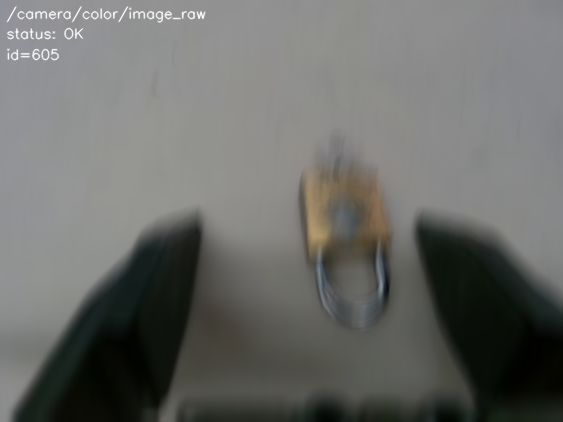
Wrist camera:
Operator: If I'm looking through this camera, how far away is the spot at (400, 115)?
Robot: 12.6 cm.
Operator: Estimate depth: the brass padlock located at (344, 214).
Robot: It's roughly 10.0 cm from the lens.
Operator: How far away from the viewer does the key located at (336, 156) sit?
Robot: I'd estimate 11.5 cm.
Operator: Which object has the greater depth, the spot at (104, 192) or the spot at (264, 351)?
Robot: That would be the spot at (104, 192).
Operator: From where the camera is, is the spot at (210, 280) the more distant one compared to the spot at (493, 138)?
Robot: No.
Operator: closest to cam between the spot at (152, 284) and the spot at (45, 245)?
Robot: The spot at (152, 284), it seems.
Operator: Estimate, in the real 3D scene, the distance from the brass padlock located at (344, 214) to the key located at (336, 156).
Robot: 2.5 cm or so.
